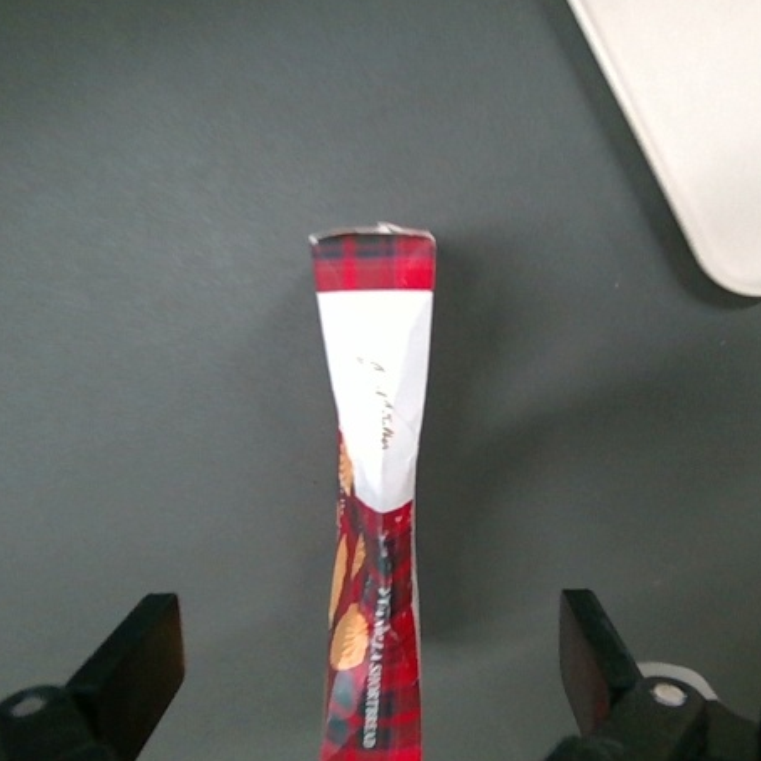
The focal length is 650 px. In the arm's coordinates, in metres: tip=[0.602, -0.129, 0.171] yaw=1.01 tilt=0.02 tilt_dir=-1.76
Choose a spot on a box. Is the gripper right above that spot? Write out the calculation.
Box: pixel (377, 515)
Where the gripper would land: (379, 518)
Gap right in the picture ≈ -0.001 m
Gap up in the picture ≈ 0.001 m
Picture right, in the arm's axes = (cos(yaw), sin(yaw)) = (cos(1.01), sin(1.01)) = (0.532, 0.847)
Picture up, in the arm's axes = (-sin(yaw), cos(yaw)) = (-0.847, 0.532)
Move = gap right × picture right + gap up × picture up = -0.001 × (0.532, 0.847) + 0.001 × (-0.847, 0.532) = (-0.001, 0.000) m
New position = tip + move = (0.602, -0.129) + (-0.001, 0.000) = (0.601, -0.129) m
Distance to move = √((-0.001)² + 0.000²) = 0.001 m
Lined up (within 0.02 m)? 0.001 < 0.02, so yes
